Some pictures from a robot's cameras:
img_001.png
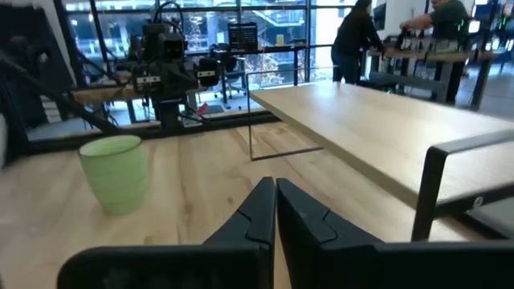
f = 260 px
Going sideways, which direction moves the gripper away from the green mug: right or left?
Right
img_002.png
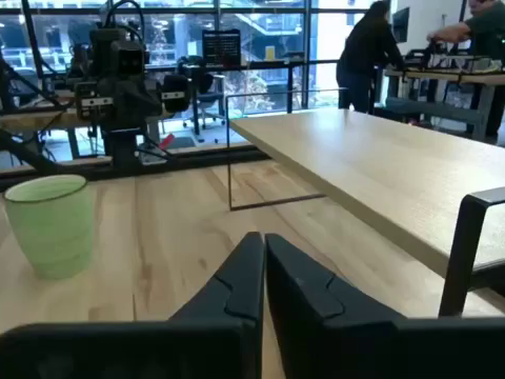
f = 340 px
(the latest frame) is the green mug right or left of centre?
Left
